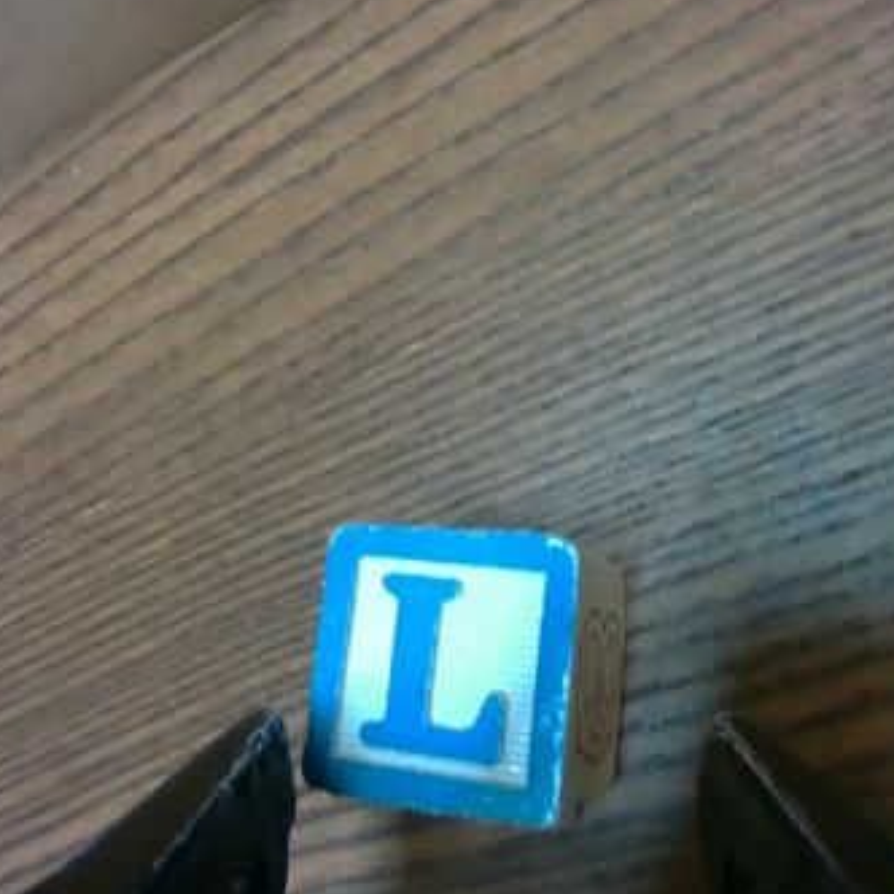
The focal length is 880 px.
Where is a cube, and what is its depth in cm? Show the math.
Position in the image: (472, 615)
Opposite edges: (456, 814), (479, 532)
Size in pixels = √((479 − 456)² + (814 − 532)²) = 283 px
True size ≈ 2.9 cm
Distance = focal length × true size ÷ size in pixels = 880 × 2.9 ÷ 283 = 9.0 cm
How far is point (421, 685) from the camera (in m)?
0.092
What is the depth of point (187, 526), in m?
0.146
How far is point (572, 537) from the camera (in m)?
0.124
